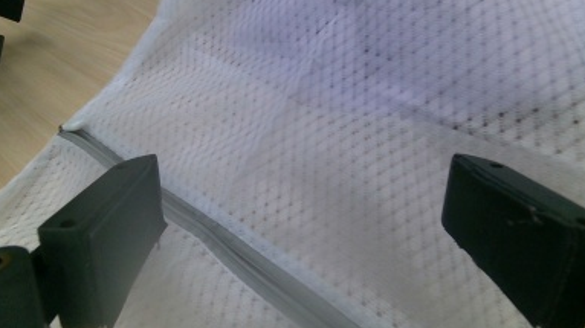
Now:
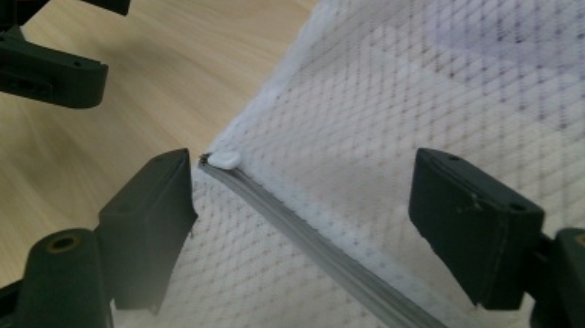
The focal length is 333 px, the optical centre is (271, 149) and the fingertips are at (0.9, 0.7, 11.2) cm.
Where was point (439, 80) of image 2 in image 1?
[231, 68]
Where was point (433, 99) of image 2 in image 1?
[226, 81]
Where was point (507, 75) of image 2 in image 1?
[274, 65]
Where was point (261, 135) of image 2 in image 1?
[108, 109]
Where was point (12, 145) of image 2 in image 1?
out of view
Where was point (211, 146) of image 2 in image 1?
[70, 119]
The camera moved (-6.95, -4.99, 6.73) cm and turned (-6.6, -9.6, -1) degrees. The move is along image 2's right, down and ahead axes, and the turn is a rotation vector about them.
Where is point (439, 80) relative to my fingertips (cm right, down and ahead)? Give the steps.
Match in image 1: (231, 68)
Lens distortion: small
With the camera's turn undone = (231, 68) rotated by (6.6, 9.6, 1) degrees = (288, 26)
Shift in x = 288 − 439 = -151 px
Pixels from centre = 288 − 271 = 17 px
Depth = (focal length × move right − pixels from centre × move ahead) / shift = (333 × (-6.95) − 17 × 6.73) / (-151) = (-2314.35 − 114.41) / (-151) = -2428.76 / (-151) = 16.1 cm
Right of the camera = (x − centre x) × depth / focal length = (439 − 271) × 16.1 / 333 = 8.1 cm
Down from the camera = (y − centre y) × depth / focal length = (80 − 149) × 16.1 / 333 = -3.3 cm
Offset = (right, down, depth) − fingertips = (8.1, -3.3, 16.1) − (0.9, 0.7, 11.2) = (7.2, -4.0, 4.9) cm
Between the fingers? no
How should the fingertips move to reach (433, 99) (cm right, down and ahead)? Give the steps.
Match in image 1: (226, 81)
Lens distortion: small
With the camera's turn undone = (226, 81) rotated by (6.6, 9.6, 1) degrees = (283, 40)
Shift in x = 283 − 433 = -150 px
Pixels from centre = 283 − 271 = 12 px
Depth = (focal length × move right − pixels from centre × move ahead) / shift = (333 × (-6.95) − 12 × 6.73) / (-150) = (-2314.35 − 80.76) / (-150) = -2395.11 / (-150) = 16.0 cm
Right of the camera = (x − centre x) × depth / focal length = (433 − 271) × 16.0 / 333 = 7.8 cm
Down from the camera = (y − centre y) × depth / focal length = (99 − 149) × 16.0 / 333 = -2.4 cm
Offset = (right, down, depth) − fingertips = (7.8, -2.4, 16.0) − (0.9, 0.7, 11.2) = (6.9, -3.1, 4.8) cm
Between the fingers? no
